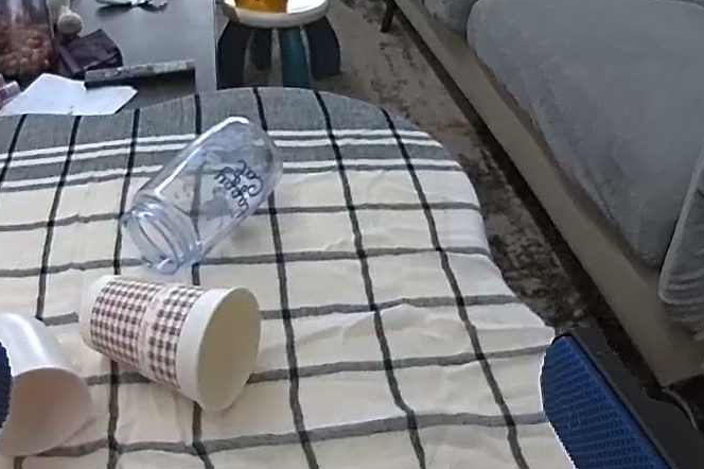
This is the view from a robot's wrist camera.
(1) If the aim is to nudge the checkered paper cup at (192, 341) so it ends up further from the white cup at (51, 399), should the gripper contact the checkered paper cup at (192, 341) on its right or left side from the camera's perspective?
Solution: left
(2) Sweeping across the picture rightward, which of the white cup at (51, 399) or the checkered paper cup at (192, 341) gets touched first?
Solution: the white cup
